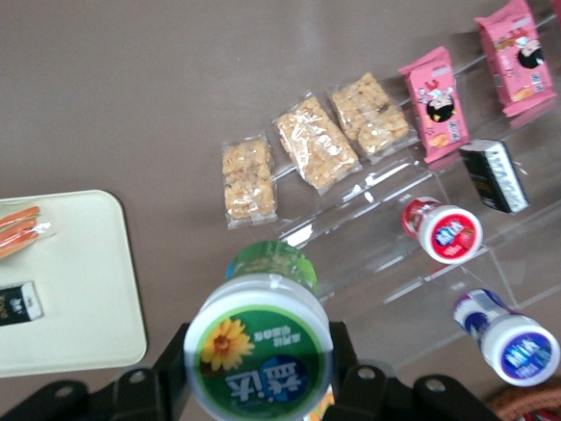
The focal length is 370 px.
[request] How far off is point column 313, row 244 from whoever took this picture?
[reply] 52.7 centimetres
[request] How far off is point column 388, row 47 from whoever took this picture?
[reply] 47.6 centimetres
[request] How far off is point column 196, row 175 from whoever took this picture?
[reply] 51.5 centimetres
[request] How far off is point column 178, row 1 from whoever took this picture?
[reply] 47.4 centimetres
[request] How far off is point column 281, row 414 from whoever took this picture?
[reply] 12.9 centimetres
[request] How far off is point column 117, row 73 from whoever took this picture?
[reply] 49.3 centimetres
